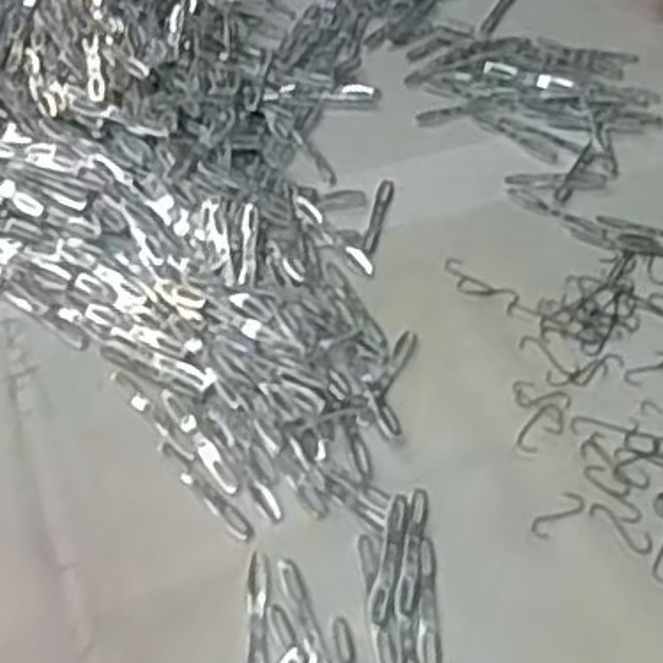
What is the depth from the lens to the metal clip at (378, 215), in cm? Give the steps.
Opposite edges: (390, 180), (365, 255)
Physical span across the view ≈ 5.2 cm
Span in the image = √((390 - 365)² + (255 - 180)²) = 79 px
Focal length ≈ 1010 px
Distance from the camera = focal length × physical span / span in the image = 1010 × 5.2 / 79 = 66.5 cm
